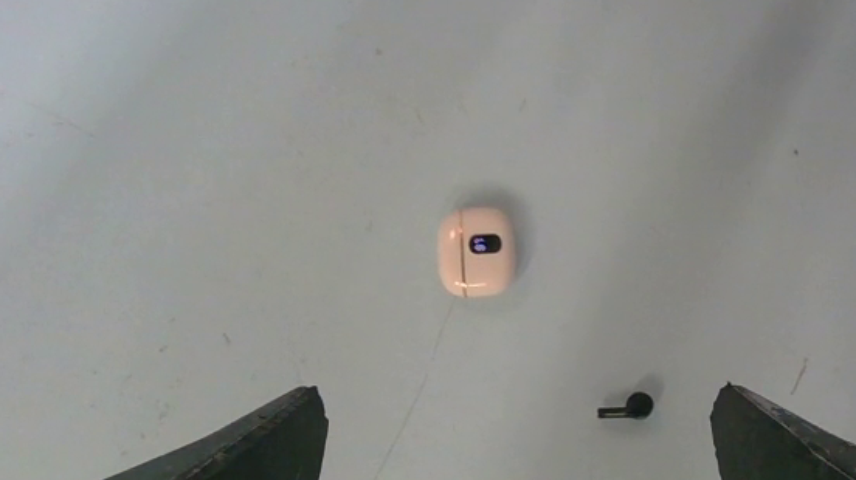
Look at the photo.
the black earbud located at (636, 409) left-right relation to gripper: right
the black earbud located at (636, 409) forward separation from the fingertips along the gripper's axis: 0.115 m
